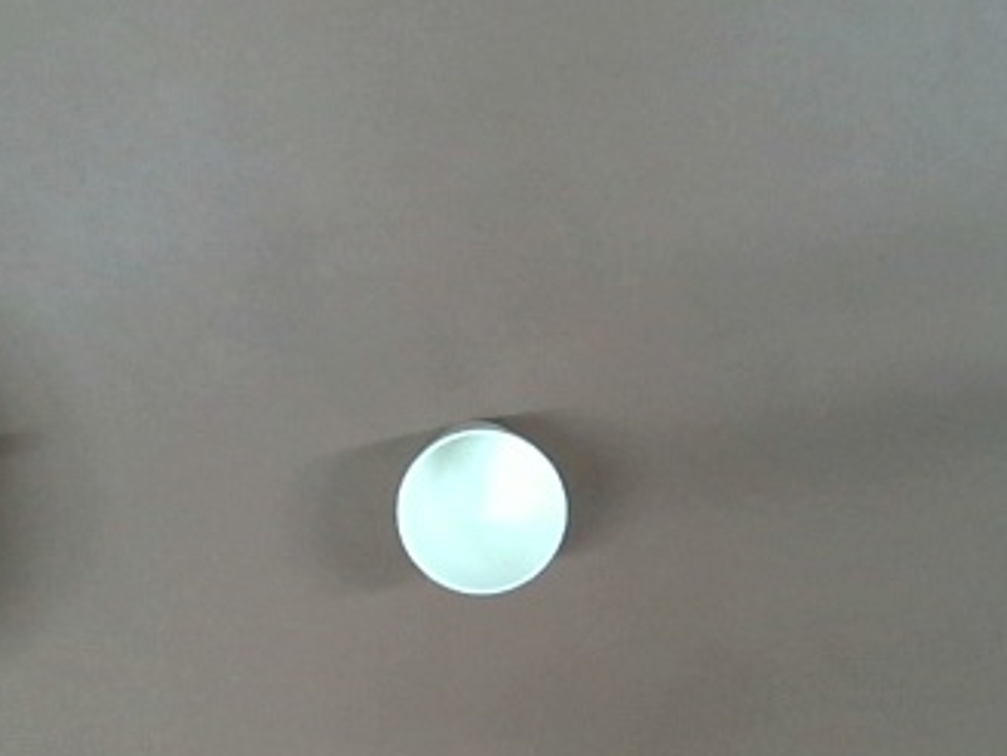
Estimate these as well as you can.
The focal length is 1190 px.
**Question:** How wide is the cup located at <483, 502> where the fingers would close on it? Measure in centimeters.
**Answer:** 7.5

